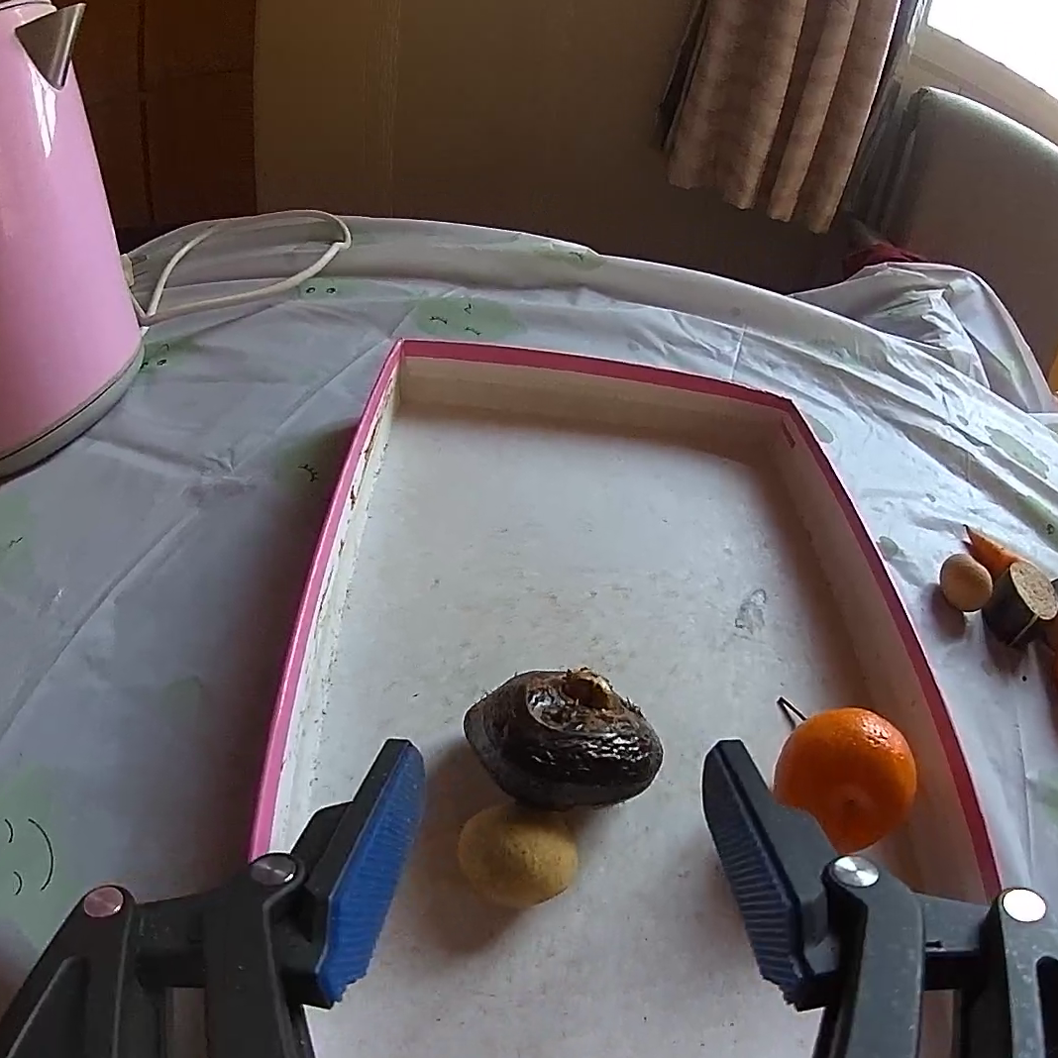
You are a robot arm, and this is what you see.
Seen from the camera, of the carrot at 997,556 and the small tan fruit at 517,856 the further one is the carrot.
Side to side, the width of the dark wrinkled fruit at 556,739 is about four centimetres.
